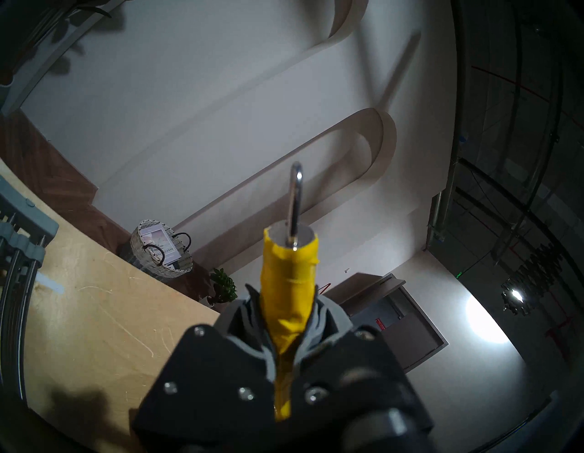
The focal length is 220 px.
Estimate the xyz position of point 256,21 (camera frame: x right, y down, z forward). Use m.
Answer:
(-0.180, -1.195, 1.125)

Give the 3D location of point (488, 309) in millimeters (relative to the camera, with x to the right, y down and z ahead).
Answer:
(4136, 1739, 3800)

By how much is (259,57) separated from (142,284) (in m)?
1.469

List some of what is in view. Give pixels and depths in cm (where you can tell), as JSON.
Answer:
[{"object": "wicker basket", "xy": [160, 253], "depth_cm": 114.0}, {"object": "knife", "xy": [289, 277]}]

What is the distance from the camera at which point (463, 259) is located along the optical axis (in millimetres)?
4591

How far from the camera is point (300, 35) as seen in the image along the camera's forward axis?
1.261m

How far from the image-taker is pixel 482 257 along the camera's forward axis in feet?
14.435

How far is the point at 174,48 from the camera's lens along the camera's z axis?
106.6cm

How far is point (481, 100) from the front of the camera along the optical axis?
289.0 cm

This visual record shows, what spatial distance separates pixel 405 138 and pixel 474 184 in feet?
9.351

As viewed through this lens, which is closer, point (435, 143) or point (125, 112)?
point (125, 112)

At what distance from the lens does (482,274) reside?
4.242 metres

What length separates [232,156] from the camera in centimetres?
143.6

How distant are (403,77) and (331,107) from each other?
2.162ft

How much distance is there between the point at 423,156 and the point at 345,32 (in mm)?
1501

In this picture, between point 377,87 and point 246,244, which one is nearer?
point 377,87

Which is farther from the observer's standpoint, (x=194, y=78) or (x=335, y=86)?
(x=335, y=86)

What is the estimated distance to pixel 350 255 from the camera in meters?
3.206
